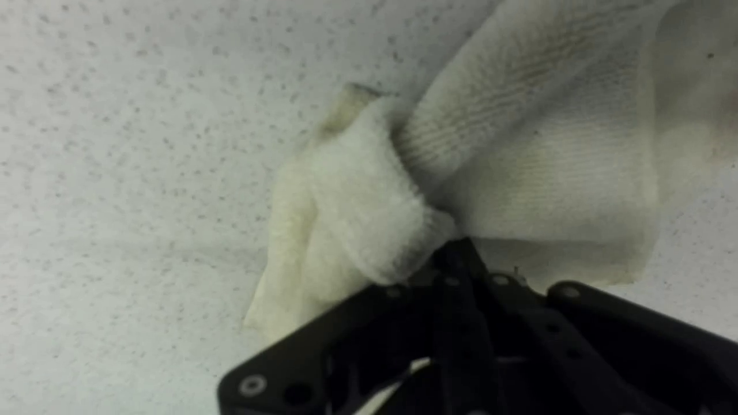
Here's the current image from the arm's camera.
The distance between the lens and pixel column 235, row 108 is 5.1 inches.
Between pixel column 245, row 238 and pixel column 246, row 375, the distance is 3.3 inches.
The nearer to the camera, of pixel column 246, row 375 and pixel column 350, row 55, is pixel column 246, row 375.
